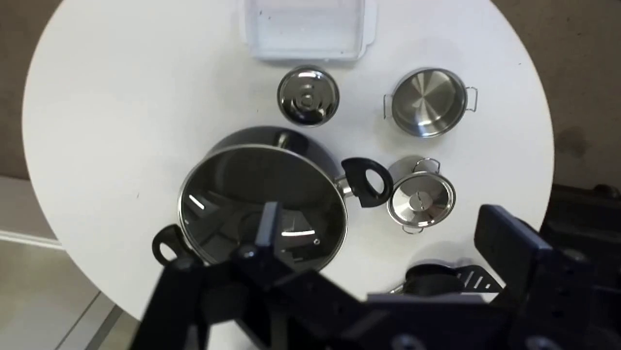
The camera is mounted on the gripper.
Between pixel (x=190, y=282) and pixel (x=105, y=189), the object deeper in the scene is pixel (x=105, y=189).
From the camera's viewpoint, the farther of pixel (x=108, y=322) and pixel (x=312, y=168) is pixel (x=108, y=322).
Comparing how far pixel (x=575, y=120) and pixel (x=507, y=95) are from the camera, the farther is pixel (x=575, y=120).
